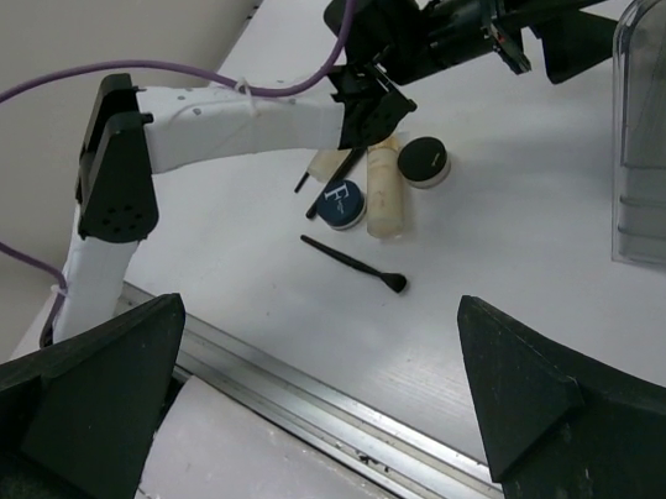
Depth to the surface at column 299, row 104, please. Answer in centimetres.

43.6

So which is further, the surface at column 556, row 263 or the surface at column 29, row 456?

surface at column 556, row 263

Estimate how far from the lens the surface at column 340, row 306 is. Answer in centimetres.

59.1

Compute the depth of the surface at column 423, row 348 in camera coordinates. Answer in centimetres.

52.2

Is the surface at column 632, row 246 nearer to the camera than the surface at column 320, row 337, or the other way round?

surface at column 632, row 246

